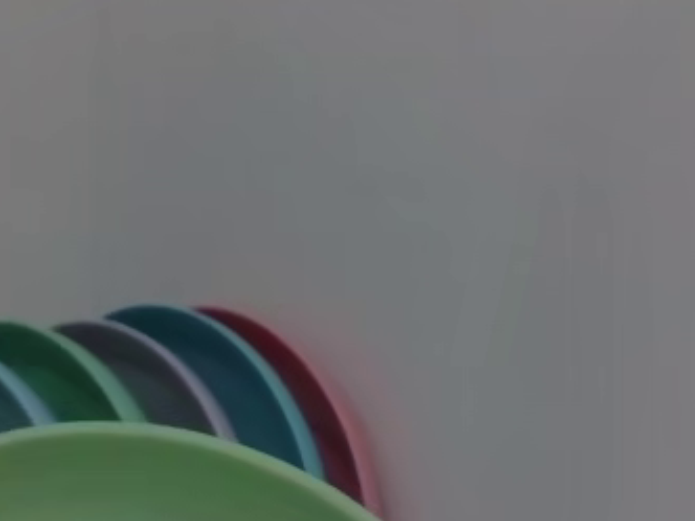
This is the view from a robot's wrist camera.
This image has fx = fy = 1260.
In this image, the depth of the surface at x=503, y=308 is roughly 0.478m.
From the look of it, the surface at x=463, y=252 is 0.488m from the camera.
Measured in 3D, the distance from the surface at x=564, y=511 to the surface at x=396, y=469 is 0.070m.
The camera depth at the surface at x=616, y=337 is 0.455m.
The surface at x=503, y=308 and the surface at x=564, y=38 sit about 0.100m from each other.
distance from the surface at x=616, y=337 to the surface at x=603, y=65 is roughly 0.097m
